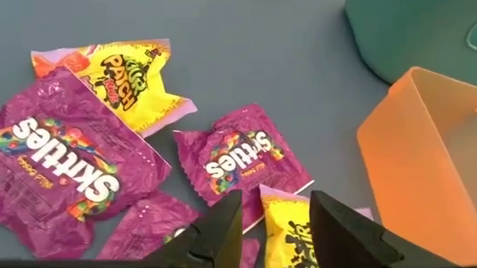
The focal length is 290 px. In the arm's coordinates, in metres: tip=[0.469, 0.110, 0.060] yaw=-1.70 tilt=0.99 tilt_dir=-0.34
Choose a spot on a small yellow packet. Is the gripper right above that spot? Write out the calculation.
Small yellow packet: at (287, 242)
Going straight down, the gripper lands at: (233, 245)
Gap right in the picture ≈ 0.024 m
Gap up in the picture ≈ -0.002 m
Picture right, in the arm's axes = (cos(yaw), sin(yaw)) = (cos(-1.70), sin(-1.70)) = (-0.129, -0.992)
Picture up, in the arm's axes = (-sin(yaw), cos(yaw)) = (0.992, -0.129)
Move = gap right × picture right + gap up × picture up = 0.024 × (-0.129, -0.992) + (-0.002) × (0.992, -0.129) = (-0.005, -0.024) m
New position = tip + move = (0.469, 0.110) + (-0.005, -0.024) = (0.464, 0.086) m
Distance to move = √((-0.005)² + (-0.024)²) = 0.025 m
Lined up (within 0.02 m)? 0.025 ≥ 0.02, so no
